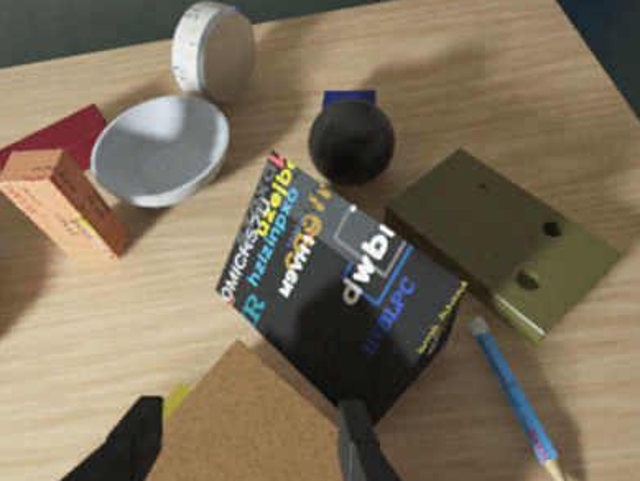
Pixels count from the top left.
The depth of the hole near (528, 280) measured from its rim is 0.6cm.
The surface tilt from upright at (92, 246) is 0°.
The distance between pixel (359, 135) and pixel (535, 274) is 14.6cm.
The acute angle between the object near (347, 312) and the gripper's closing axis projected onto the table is 45°.
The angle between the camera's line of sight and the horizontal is 57°.
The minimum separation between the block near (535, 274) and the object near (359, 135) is 2.2cm.
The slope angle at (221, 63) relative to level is 90°.
